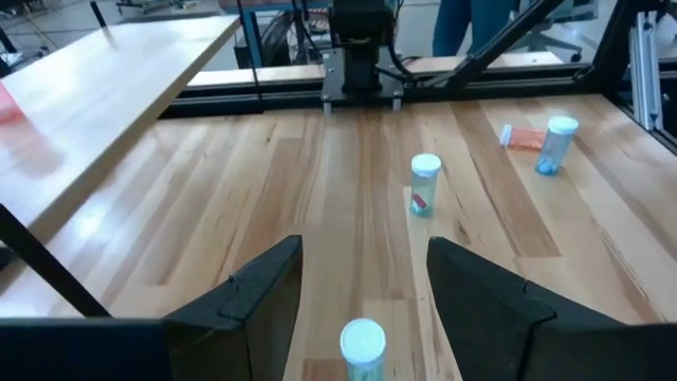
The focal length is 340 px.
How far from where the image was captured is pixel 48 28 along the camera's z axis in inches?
145.72

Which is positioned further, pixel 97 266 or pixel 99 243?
pixel 99 243

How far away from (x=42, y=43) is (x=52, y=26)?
1.644 ft

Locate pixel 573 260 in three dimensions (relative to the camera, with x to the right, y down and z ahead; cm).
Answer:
(20.3, 5.9, 29.5)

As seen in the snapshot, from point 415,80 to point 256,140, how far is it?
256 millimetres

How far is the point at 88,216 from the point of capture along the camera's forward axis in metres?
0.39

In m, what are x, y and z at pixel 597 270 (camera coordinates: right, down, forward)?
(0.216, 0.065, 0.286)

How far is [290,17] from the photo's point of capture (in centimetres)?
231.0

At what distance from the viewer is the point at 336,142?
0.47 m

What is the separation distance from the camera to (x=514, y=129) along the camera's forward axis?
0.43 metres

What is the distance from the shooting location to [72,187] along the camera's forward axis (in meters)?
0.19

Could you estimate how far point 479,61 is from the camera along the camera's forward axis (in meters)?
0.49

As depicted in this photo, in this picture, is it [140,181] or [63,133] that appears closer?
[63,133]

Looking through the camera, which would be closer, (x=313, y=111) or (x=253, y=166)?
(x=253, y=166)

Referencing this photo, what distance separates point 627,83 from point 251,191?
55.0 centimetres

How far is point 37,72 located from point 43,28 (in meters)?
4.76

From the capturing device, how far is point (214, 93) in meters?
0.59

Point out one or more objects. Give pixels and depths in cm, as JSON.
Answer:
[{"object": "teal bottle", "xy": [363, 345], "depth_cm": 19.4}]
